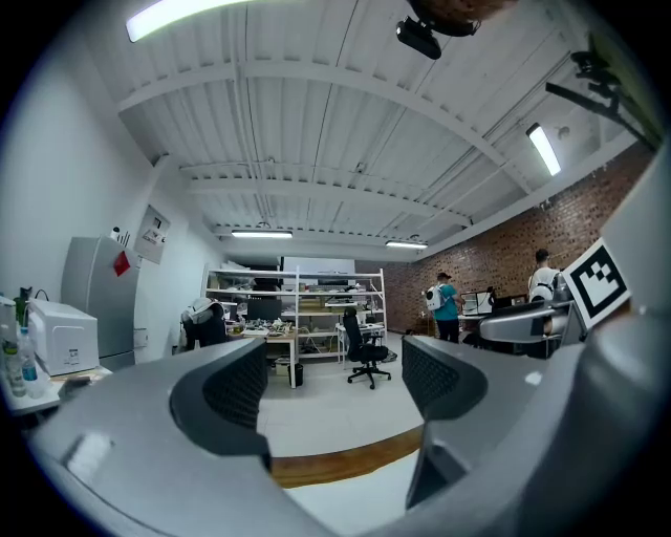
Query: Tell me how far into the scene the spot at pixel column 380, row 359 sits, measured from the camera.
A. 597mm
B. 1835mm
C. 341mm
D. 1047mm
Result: B.
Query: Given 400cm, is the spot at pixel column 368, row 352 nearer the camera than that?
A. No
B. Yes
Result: B.
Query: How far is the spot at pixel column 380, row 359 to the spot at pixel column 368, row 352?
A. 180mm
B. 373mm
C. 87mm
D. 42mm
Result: A.
